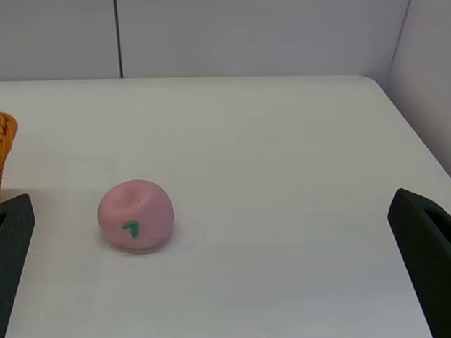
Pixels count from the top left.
| camera range to the peach | 13.8 inches. |
| gripper opening for the peach | 2.3 inches. |
